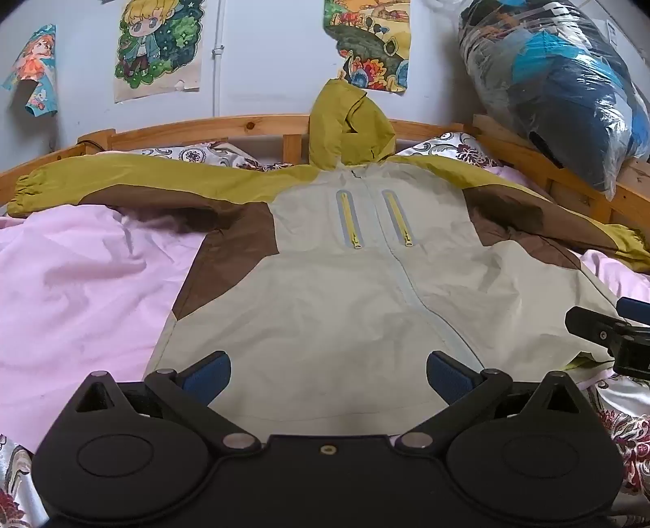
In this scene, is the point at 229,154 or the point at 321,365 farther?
the point at 229,154

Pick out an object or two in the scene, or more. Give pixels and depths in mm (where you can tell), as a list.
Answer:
- hood (349, 122): 671 mm
- wooden bed rail (244, 126): 664 mm
- floral quilt (626, 431)
- pink sheet (81, 276): 255 mm
- hooded jacket (325, 284): 367 mm

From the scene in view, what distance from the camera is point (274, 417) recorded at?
0.672 feet

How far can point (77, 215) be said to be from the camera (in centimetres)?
29.1

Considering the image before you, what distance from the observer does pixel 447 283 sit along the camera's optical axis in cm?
39.9

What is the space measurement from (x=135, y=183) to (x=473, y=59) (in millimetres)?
815

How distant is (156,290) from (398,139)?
28.21 inches

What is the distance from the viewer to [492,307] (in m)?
0.330

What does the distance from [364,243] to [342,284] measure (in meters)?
0.141

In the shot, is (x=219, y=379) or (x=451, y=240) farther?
(x=451, y=240)

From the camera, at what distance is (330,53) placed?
2.161 feet

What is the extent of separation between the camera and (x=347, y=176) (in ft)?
2.085

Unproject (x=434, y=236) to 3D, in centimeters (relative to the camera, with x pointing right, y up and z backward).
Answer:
(18.6, 7.5, -50.8)

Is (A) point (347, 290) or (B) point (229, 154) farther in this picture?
(B) point (229, 154)

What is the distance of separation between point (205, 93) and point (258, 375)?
75.2cm

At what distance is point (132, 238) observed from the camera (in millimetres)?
363

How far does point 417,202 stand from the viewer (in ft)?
1.874

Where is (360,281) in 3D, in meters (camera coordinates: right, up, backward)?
(0.041, -0.002, -0.387)
